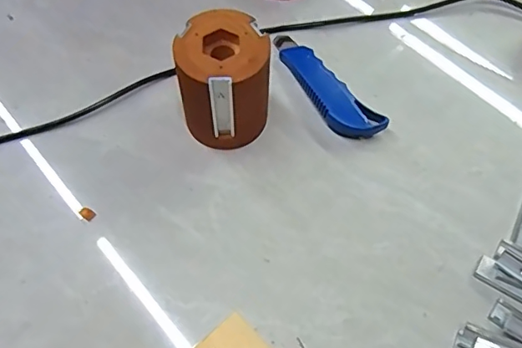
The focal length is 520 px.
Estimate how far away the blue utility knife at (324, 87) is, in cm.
50.6
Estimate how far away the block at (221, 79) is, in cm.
46.0
